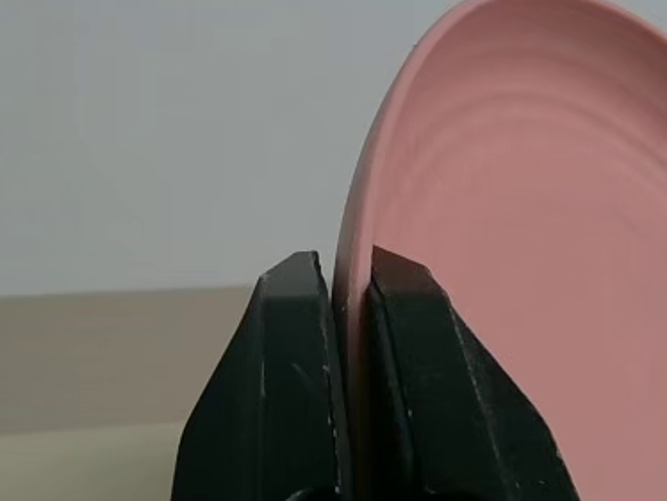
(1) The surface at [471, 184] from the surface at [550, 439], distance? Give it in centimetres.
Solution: 8.7 cm
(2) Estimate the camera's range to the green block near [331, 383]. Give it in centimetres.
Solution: I don't see the green block anywhere in the frame.
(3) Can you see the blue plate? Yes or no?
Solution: No
